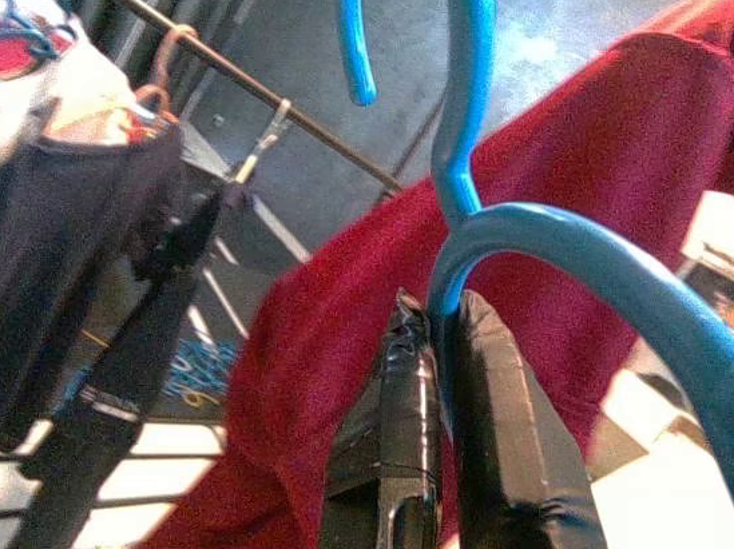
[request] Give the depth of the point at [360, 445] relative to the camera. Give it in inches. No need to be exact.
[reply] 3 in
[request] From where this photo was taken, how far away is the point at [417, 369]? Give it in inches. No need to be exact.
[reply] 3 in
[request] Between the point at [481, 44] and the point at [8, 210], which is further from where the shot was taken?
[reply] The point at [8, 210]
[request] How far off is the point at [404, 445] from whoever took this picture? Give it in inches. No need to be exact.
[reply] 3 in
[request] What's the 3D distance the point at [360, 445] to the point at [8, 210]? Give it in inches. No need to be exact.
[reply] 20 in
[request] I want to know how far the point at [95, 78] is from the camera. Give it in inches. No need to be exact.
[reply] 22 in
